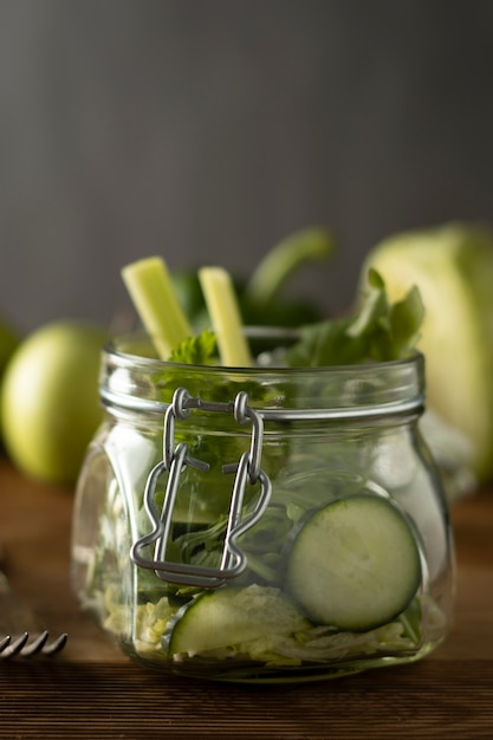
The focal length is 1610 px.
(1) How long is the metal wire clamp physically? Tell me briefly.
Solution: Around 0.05 m, longest side.
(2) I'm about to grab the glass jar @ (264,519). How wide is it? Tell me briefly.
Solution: Somewhere near 0.10 m.
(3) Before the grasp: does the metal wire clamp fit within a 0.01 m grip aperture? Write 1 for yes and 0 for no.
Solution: 0
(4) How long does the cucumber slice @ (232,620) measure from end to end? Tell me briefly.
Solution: It comes to about 0.04 m.
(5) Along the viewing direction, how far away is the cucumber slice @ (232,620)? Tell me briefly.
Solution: The camera is 0.43 m from the cucumber slice @ (232,620).
